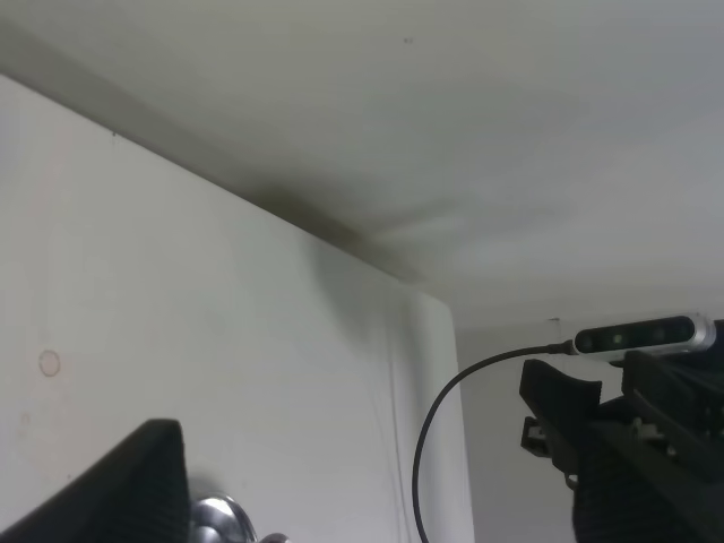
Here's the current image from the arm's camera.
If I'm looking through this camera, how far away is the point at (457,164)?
51.7 cm

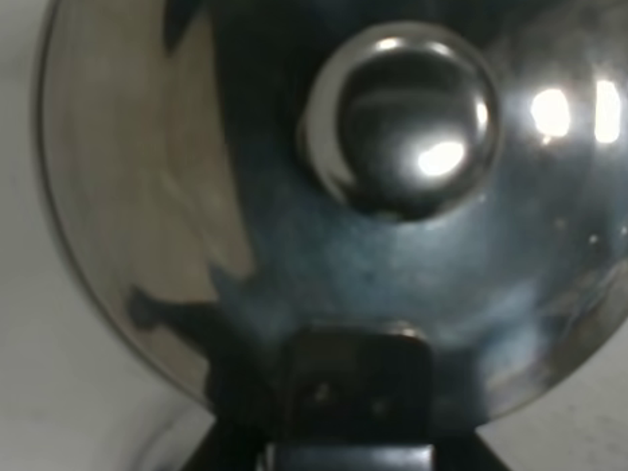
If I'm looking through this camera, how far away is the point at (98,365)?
26.6 cm

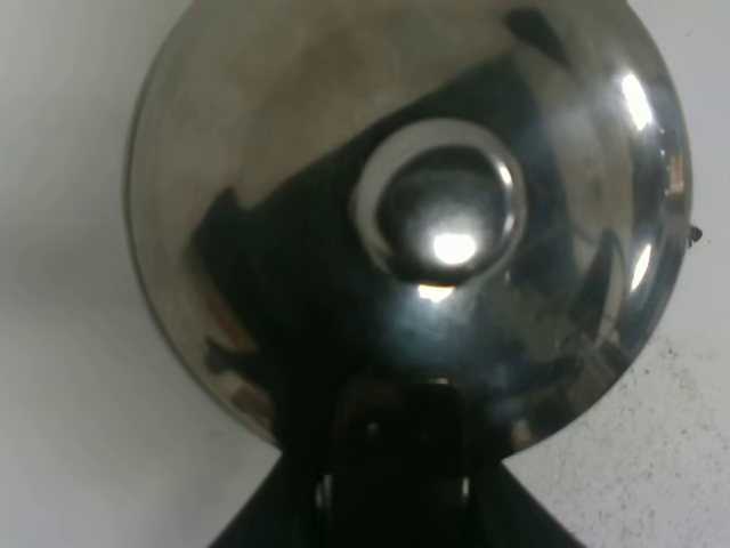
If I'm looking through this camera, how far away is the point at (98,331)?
18.9 cm

